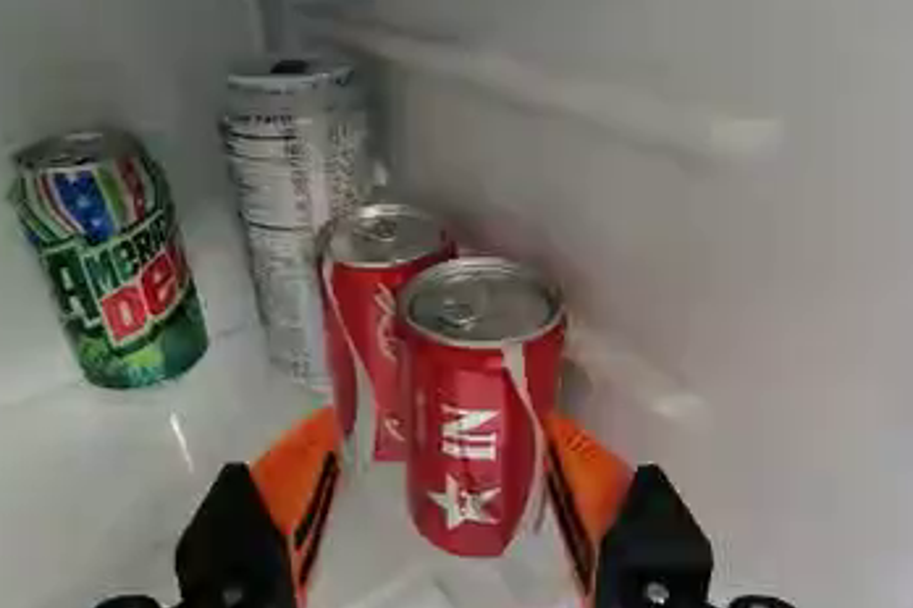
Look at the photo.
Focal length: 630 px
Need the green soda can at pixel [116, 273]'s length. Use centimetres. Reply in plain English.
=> I'd say 12.7 cm.
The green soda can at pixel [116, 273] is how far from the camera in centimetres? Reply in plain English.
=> Somewhere near 28.7 cm.
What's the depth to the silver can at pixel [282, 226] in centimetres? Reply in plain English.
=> Close to 27.1 cm.
